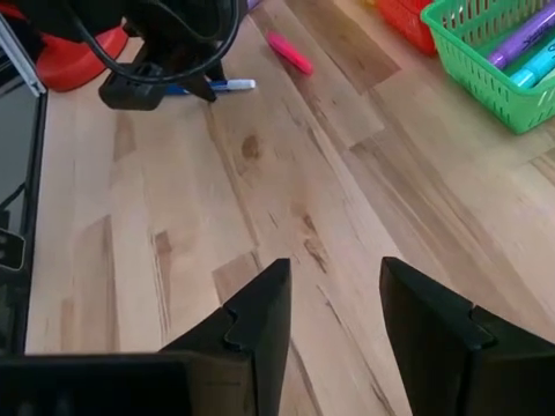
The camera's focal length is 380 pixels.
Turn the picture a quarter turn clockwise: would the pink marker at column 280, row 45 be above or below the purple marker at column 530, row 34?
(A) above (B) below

A

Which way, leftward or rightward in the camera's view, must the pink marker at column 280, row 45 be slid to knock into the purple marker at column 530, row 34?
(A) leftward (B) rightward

B

